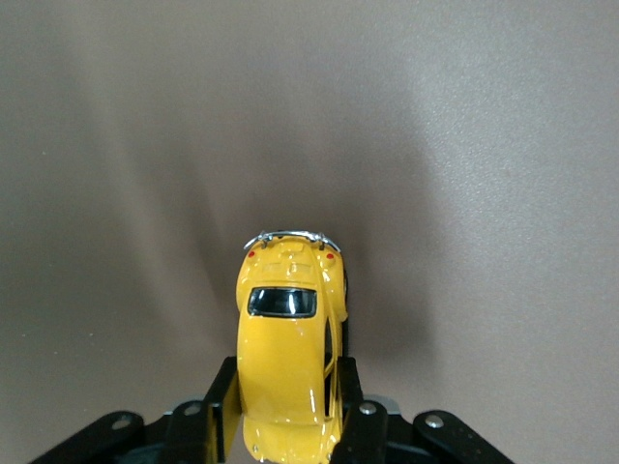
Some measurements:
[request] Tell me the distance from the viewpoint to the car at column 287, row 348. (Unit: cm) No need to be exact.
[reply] 14 cm.
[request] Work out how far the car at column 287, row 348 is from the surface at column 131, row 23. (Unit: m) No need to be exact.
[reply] 0.15 m.
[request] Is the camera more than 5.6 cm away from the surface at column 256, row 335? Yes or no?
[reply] Yes.
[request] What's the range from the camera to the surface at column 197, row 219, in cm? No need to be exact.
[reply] 17 cm.
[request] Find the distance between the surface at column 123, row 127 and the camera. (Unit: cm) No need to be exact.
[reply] 17 cm.
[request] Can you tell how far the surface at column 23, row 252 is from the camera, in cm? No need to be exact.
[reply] 20 cm.
